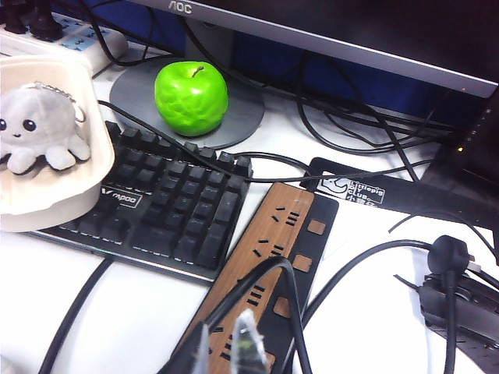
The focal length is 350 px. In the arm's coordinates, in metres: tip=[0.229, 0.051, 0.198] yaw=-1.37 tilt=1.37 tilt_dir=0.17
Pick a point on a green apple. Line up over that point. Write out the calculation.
Green apple: pixel (191, 97)
Where the gripper would land: below the image
Gap right in the image ~ -0.048 m
Gap up in the image ~ 0.281 m
Image right, in the arm's axes = (cos(yaw), sin(yaw)) = (cos(-1.37), sin(-1.37)) = (0.199, -0.980)
Image up, in the arm's axes = (-sin(yaw), cos(yaw)) = (0.980, 0.199)
Move = gap right * image right + gap up * image up = -0.048 * (0.199, -0.980) + 0.281 * (0.980, 0.199) = (0.266, 0.103) m
New position = tip + move = (0.229, 0.051) + (0.266, 0.103) = (0.495, 0.154) m
Distance to move = sqrt(0.266**2 + 0.103**2) = 0.285 m
Lined up before moving (within 0.02 m)? 0.285 >= 0.02, so no
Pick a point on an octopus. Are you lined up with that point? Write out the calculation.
Octopus: pixel (39, 126)
Where the gripper would land: below the image
Gap right in the image ~ -0.157 m
Gap up in the image ~ 0.193 m
Image right, in the arm's axes = (cos(yaw), sin(yaw)) = (cos(-1.37), sin(-1.37)) = (0.199, -0.980)
Image up, in the arm's axes = (-sin(yaw), cos(yaw)) = (0.980, 0.199)
Move = gap right * image right + gap up * image up = -0.157 * (0.199, -0.980) + 0.193 * (0.980, 0.199) = (0.158, 0.192) m
New position = tip + move = (0.229, 0.051) + (0.158, 0.192) = (0.387, 0.243) m
Distance to move = sqrt(0.158**2 + 0.192**2) = 0.249 m
Lined up (within 0.02 m)? 0.249 >= 0.02, so no
